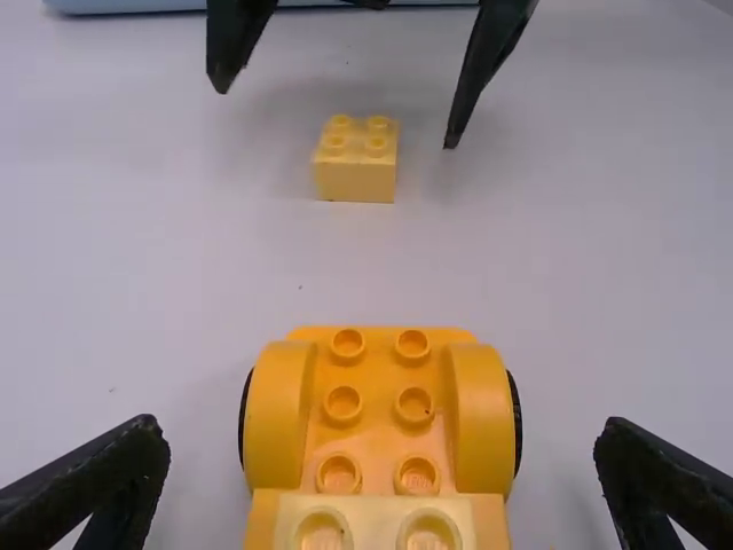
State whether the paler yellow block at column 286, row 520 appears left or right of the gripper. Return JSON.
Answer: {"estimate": "left"}
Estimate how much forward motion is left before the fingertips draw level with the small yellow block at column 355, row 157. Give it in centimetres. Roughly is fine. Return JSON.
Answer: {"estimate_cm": 11}
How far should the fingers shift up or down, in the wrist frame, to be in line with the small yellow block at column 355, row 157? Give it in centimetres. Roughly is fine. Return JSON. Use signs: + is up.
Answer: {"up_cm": 4}
